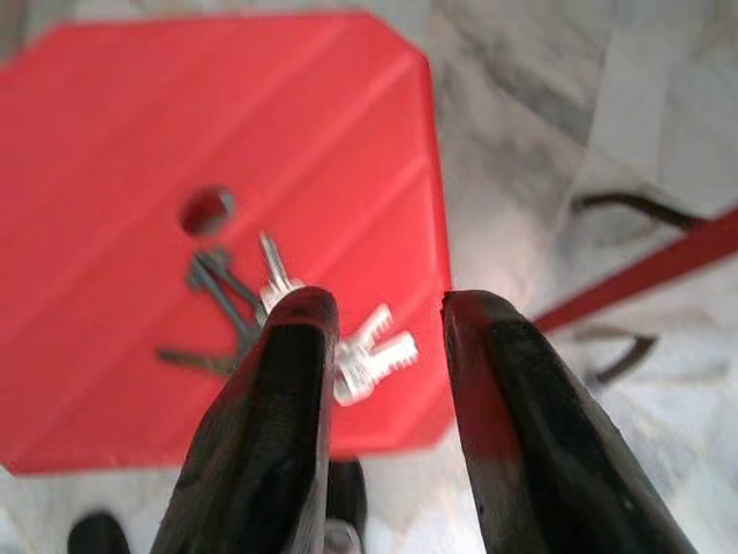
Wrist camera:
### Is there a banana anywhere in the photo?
No, there isn't one.

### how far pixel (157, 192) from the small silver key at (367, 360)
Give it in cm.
15.3 cm

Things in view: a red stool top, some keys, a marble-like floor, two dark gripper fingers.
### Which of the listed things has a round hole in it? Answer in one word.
Stool

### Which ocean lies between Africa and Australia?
The Indian Ocean

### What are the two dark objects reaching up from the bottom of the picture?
They are the two fingers of the gripper holding the camera.

